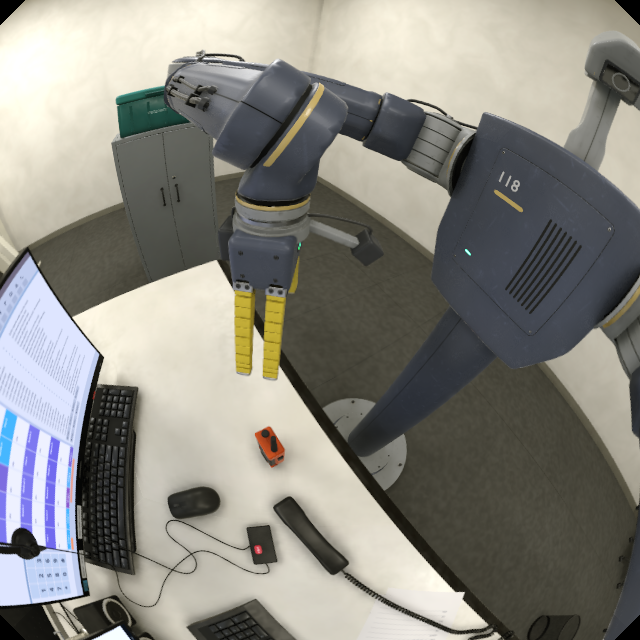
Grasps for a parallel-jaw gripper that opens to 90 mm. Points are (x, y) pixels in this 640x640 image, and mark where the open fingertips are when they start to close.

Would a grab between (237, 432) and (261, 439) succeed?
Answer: No

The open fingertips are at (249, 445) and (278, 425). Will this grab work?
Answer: Yes

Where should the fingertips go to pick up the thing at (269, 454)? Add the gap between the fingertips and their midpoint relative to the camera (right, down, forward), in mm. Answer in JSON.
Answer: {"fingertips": [[255, 445], [284, 429]], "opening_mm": 53, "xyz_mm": [-79, 185, 378]}

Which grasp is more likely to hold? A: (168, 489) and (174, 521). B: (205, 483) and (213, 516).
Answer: B

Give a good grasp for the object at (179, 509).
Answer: [[188, 484], [199, 521]]

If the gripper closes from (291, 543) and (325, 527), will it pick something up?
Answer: Yes

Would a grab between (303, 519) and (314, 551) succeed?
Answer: No

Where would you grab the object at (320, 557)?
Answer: [[297, 544], [322, 528]]

